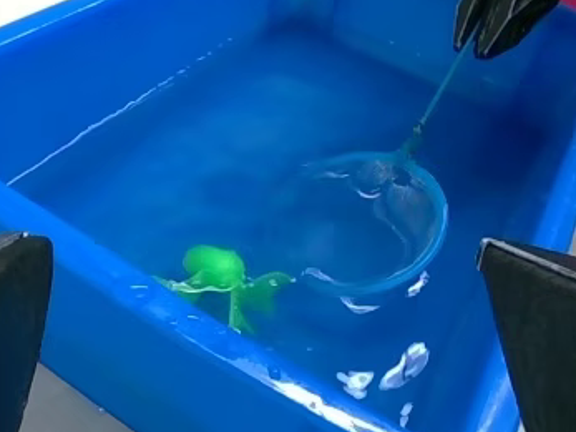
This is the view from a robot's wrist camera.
Point (457,24) and point (158,318): which is further from the camera?
Point (457,24) is the more distant one.
How far does the camera sit from point (188,77)? Measure in mm.
Roughly 320 mm from the viewpoint.
Is point (561,323) set back farther from the camera than point (254,27)? (yes/no)
No.
